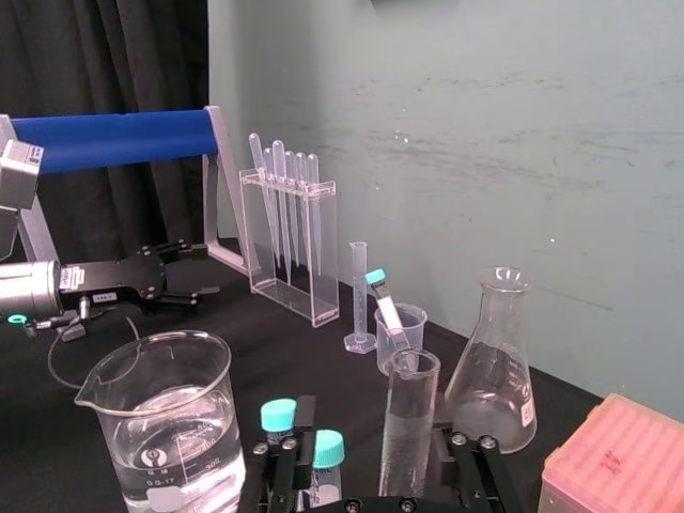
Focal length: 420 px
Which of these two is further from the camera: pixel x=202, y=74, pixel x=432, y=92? Pixel x=202, y=74.
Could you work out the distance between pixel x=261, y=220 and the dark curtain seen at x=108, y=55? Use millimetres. 635 mm.
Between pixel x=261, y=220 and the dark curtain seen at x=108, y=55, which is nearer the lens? Pixel x=261, y=220.
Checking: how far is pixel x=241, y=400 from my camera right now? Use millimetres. 431 mm.
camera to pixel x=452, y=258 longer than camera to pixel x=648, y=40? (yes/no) Yes.
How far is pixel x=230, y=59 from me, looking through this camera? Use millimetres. 1256 mm.
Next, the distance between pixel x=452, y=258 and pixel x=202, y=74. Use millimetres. 838 mm.
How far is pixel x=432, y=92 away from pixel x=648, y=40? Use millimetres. 333 mm.
